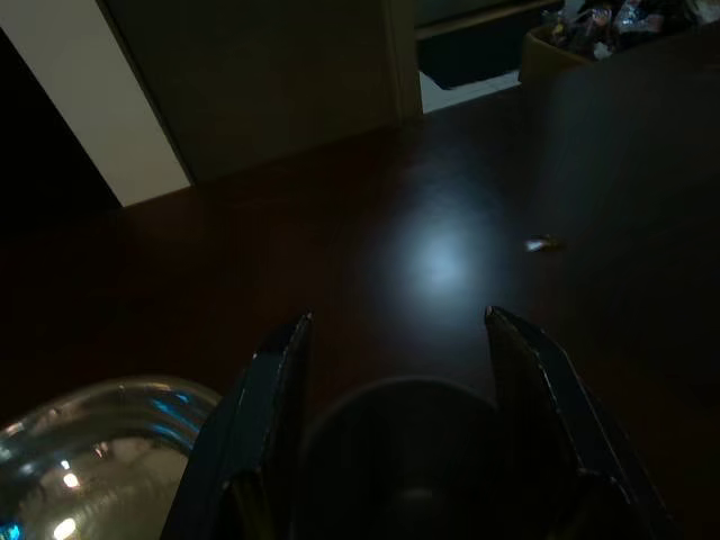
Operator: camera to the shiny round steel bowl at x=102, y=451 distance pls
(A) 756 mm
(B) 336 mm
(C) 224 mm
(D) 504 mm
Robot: C
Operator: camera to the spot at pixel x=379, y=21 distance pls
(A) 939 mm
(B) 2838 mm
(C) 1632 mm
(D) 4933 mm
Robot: A
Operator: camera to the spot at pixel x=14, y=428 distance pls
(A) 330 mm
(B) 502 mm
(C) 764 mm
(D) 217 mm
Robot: D
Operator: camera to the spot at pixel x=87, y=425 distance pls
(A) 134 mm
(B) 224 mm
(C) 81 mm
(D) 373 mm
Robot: B
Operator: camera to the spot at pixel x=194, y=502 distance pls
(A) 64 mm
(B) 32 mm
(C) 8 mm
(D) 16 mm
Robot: A
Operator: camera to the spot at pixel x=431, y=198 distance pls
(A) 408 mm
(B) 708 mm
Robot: A
